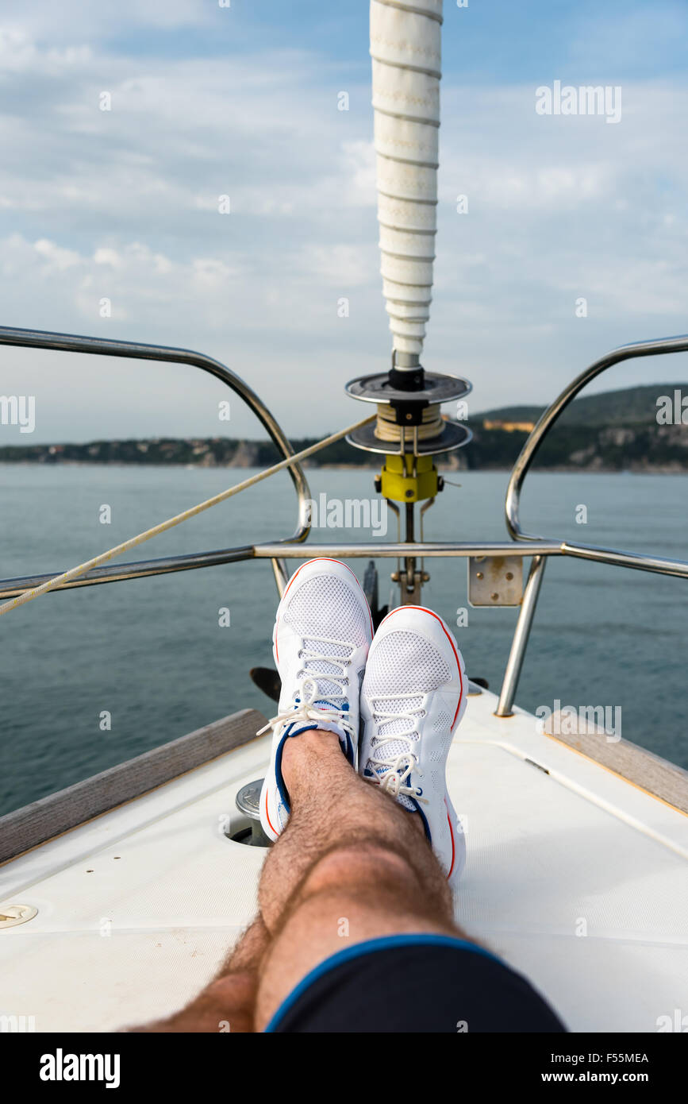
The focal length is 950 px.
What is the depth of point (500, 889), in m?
0.917
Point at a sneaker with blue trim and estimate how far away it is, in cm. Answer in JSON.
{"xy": [316, 669], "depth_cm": 99.9}
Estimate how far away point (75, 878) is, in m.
0.955
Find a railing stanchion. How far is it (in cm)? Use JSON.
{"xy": [520, 637], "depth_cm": 136.0}
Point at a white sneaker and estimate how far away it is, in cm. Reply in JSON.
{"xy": [416, 721], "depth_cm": 92.5}
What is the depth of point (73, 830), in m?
1.047
